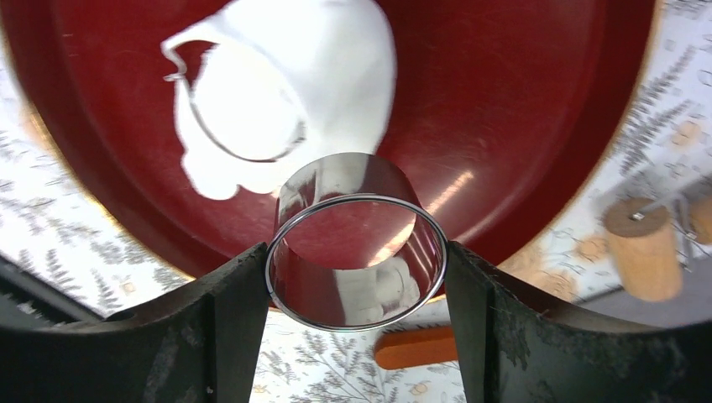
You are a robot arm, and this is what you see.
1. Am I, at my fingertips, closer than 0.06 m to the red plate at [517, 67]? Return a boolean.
false
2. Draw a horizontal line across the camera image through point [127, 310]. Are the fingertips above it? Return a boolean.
true
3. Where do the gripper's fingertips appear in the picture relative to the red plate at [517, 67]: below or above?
below
